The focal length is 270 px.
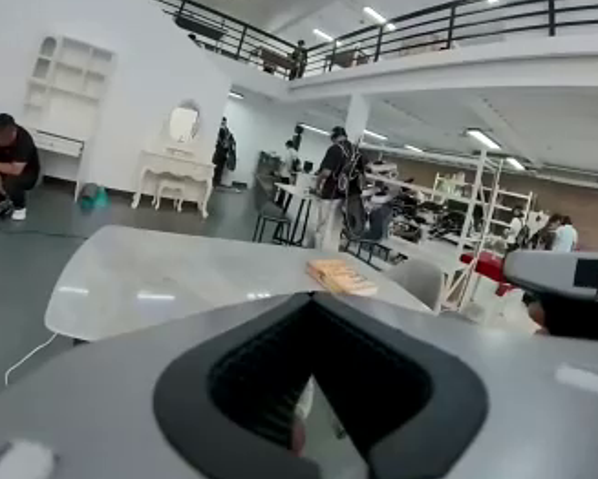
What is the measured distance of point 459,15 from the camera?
250.0cm

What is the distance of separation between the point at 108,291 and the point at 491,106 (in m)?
4.69

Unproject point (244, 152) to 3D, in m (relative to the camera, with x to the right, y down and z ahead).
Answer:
(-1.342, -2.040, 6.297)

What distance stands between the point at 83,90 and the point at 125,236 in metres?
3.22

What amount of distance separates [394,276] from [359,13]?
7.63 m

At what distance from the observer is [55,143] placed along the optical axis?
2.51m

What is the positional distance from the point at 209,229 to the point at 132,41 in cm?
272.3

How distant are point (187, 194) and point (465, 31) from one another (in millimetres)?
4566

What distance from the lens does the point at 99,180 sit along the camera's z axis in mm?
3207

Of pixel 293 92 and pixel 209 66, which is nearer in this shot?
pixel 209 66

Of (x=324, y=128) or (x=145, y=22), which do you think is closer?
(x=145, y=22)

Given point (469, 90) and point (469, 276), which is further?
point (469, 276)

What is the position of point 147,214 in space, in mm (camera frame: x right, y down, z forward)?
(-1931, -236, 3305)

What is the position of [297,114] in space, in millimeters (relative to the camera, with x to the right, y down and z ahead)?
(-65, -3210, 6572)

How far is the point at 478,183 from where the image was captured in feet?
8.32

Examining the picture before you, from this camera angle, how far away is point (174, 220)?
3411mm

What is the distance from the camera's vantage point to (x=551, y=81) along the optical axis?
1638mm

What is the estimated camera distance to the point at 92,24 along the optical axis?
2.29 m

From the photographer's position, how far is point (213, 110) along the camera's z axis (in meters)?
3.68

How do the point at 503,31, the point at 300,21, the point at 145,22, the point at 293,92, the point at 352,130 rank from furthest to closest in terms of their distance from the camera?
the point at 300,21, the point at 293,92, the point at 352,130, the point at 145,22, the point at 503,31

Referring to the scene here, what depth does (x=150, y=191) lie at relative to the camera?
3.49 meters

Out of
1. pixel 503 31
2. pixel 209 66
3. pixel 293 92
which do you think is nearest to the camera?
pixel 503 31

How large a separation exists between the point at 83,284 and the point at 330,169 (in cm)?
254.3
